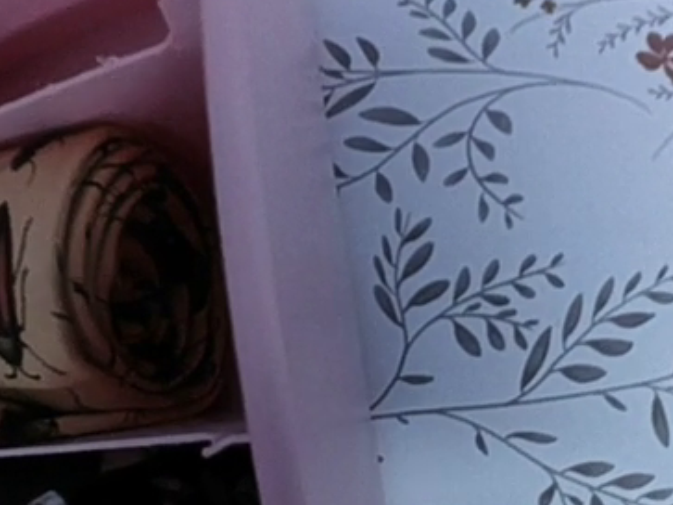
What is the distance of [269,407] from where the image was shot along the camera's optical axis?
2.59 inches

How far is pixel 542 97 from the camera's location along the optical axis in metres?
0.147

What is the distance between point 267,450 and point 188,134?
7.6cm

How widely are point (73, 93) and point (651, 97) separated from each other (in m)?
0.129

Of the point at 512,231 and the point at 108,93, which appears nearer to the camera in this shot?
the point at 108,93

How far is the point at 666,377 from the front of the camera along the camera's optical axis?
13.0 cm

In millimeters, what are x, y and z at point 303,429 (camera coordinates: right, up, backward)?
(-4, -20, -70)

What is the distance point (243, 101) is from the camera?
72 millimetres

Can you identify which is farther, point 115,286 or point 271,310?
point 115,286

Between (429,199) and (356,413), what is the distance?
54mm

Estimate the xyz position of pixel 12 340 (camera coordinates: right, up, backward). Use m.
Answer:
(-0.054, -0.014, -0.096)

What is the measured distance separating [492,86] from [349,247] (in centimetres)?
5.4

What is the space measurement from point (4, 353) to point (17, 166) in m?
0.033

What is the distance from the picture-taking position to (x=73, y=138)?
106 mm

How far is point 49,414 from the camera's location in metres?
0.098

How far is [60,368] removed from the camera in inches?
3.74

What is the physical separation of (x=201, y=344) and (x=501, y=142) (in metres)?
0.084

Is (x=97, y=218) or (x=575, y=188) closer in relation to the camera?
(x=97, y=218)

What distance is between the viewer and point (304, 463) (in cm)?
6.9

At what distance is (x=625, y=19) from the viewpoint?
0.473 feet

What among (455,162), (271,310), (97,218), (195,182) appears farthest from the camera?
(455,162)

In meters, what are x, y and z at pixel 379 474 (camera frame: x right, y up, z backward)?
(0.010, -0.052, -0.142)

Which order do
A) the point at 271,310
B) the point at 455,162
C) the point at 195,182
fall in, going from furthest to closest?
the point at 455,162 > the point at 195,182 > the point at 271,310
